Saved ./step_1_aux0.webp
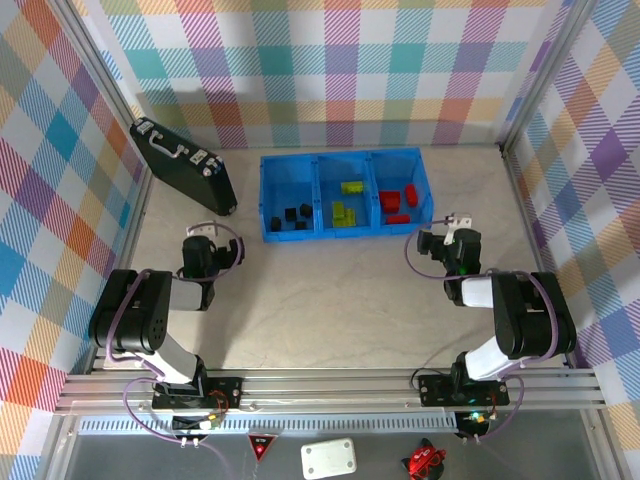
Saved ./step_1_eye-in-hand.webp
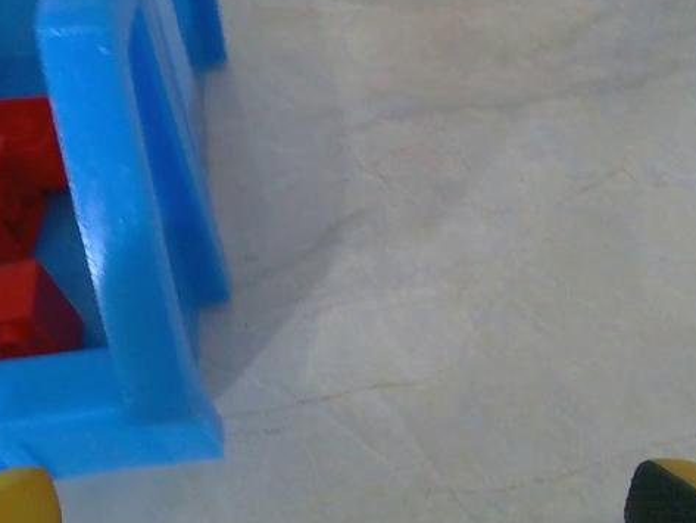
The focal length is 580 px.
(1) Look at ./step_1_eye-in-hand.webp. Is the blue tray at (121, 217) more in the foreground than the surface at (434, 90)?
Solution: Yes.
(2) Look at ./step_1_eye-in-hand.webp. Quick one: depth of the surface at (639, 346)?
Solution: Around 17.5 cm.
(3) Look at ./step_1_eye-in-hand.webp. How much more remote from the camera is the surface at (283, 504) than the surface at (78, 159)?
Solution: Around 5.5 cm.
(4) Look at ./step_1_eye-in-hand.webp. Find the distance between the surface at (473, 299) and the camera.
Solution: Around 18.7 cm.
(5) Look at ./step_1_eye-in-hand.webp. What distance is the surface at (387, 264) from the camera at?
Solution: Around 19.7 cm.
